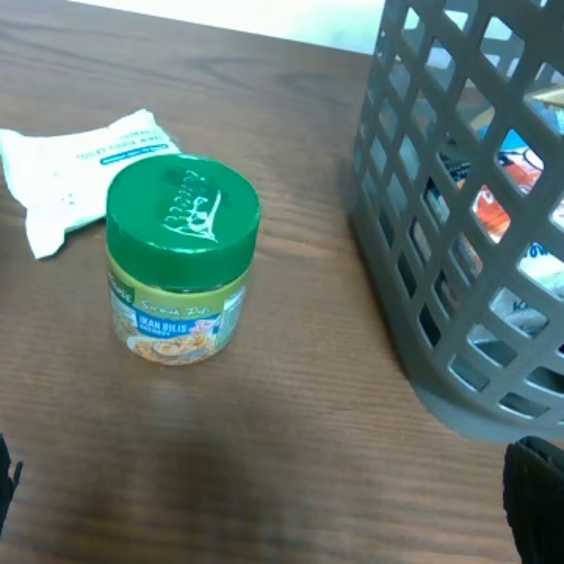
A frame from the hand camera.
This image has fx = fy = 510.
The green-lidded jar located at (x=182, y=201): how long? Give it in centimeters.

10 cm

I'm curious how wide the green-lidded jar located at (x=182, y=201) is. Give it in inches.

2 in

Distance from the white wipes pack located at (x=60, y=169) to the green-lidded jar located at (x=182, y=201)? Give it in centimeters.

11 cm

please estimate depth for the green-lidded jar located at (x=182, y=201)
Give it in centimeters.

21 cm

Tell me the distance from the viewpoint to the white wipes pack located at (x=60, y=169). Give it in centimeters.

29 cm

